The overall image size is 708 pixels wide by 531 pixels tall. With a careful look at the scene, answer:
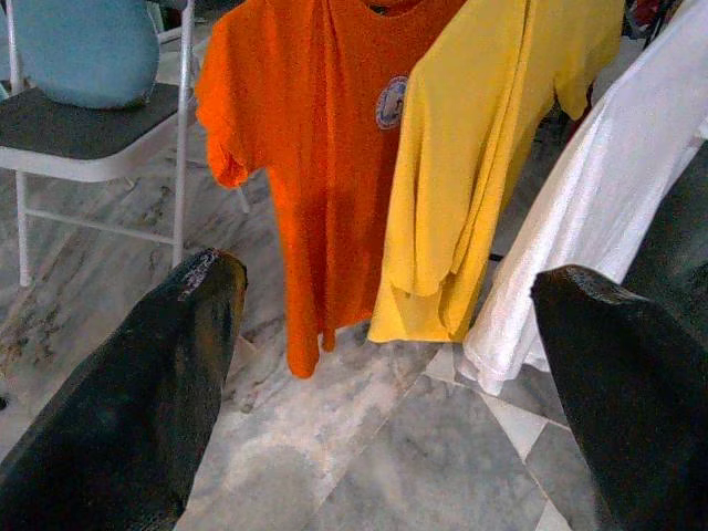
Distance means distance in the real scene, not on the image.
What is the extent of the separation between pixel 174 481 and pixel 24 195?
1.239 meters

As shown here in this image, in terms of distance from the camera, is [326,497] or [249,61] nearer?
[249,61]

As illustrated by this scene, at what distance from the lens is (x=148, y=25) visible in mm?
854

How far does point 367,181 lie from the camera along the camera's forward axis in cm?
66.1

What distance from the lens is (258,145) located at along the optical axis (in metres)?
0.508

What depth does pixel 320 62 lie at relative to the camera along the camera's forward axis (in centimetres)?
51.6

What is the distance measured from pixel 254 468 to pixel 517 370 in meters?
0.492

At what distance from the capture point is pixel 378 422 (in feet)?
2.857

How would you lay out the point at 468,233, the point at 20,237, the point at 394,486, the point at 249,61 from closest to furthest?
the point at 249,61 < the point at 468,233 < the point at 394,486 < the point at 20,237

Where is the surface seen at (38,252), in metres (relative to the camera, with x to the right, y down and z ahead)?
(-0.843, -0.020, 1.186)

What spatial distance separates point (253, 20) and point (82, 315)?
87.9cm

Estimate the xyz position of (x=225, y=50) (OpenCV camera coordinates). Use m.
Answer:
(-0.126, -0.205, 0.435)

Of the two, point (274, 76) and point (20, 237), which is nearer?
point (274, 76)

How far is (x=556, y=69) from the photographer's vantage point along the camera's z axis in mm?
579

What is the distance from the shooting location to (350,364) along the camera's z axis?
95.7 cm

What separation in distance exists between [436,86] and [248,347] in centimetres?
71.2

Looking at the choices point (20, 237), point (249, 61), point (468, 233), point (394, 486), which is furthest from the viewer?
point (20, 237)

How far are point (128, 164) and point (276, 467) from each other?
2.011ft

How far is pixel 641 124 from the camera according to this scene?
1.704 feet

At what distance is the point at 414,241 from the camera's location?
1.830 ft

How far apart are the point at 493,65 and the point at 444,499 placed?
27.31 inches

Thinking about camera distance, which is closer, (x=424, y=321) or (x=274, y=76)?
(x=274, y=76)

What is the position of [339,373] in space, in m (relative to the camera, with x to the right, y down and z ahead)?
(-0.033, 0.237, 0.941)
